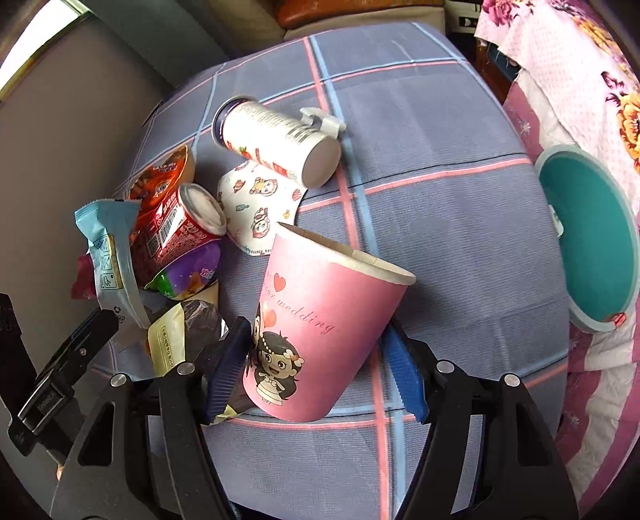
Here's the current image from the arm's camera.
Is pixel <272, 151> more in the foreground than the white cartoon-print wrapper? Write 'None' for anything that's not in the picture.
Yes.

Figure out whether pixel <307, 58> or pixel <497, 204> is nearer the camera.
pixel <497, 204>

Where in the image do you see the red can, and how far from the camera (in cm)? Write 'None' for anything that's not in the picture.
<180, 224>, 16.0 cm

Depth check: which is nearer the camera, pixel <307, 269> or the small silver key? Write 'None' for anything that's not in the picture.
None

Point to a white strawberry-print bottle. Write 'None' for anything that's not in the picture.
<276, 140>

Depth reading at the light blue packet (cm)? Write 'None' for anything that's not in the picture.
14.2

